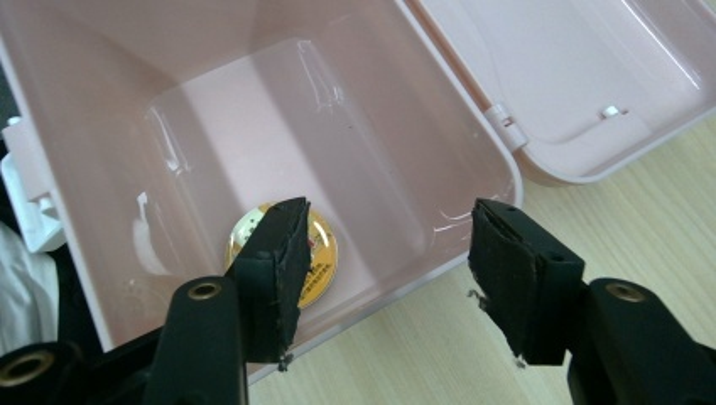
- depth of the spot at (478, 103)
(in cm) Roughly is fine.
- ~15 cm
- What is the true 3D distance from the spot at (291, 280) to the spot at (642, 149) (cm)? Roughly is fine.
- ~17 cm
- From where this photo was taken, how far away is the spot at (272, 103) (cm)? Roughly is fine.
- ~28 cm
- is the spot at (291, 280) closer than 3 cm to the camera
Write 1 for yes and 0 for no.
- 0
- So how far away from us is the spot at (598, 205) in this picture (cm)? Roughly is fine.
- ~27 cm
